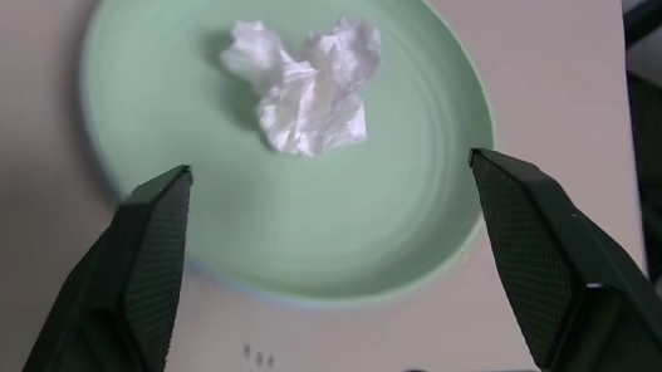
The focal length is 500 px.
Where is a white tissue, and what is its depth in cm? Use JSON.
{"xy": [309, 109], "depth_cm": 21.3}
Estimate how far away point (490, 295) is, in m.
0.24
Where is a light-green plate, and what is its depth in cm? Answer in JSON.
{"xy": [352, 225], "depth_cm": 21.8}
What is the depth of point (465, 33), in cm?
31.4
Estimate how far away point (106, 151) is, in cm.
18.8
